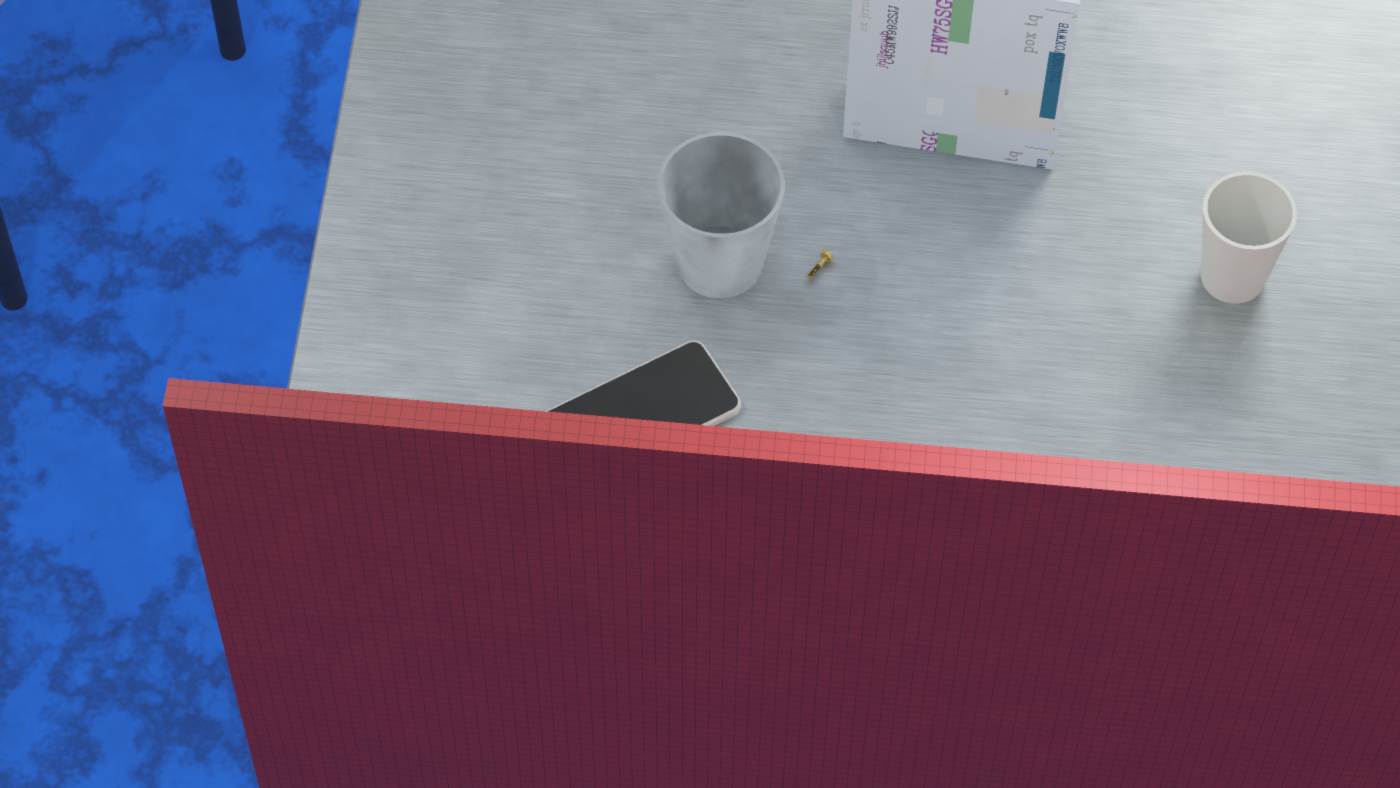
1. The cup at (720, 210): more than 5 m from the lens or not?
Options: No | Yes
No
2. Need depth of the spot at pixel (719, 181) from the camera.
Options: 2.50 m | 4.29 m | 12.56 m | 7.34 m
2.50 m
3. Where along the depth axis is the bolt at (825, 258), counting from the camera?
Options: 2.53 m | 4.88 m
2.53 m
4. Tell me the distance from the viewpoint to the spot at pixel (677, 404).
Options: 1.45 m | 2.46 m
2.46 m
5. How much distance separates the camera from the spot at pixel (694, 370)?
Options: 2.47 m | 1.13 m
2.47 m
6. Is the camera more than 1.3 m away from the spot at pixel (1342, 163)?
Options: No | Yes
Yes
7. What's the z-distance of the spot at pixel (1229, 198) from the camera?
Options: 1.26 m | 2.49 m
2.49 m
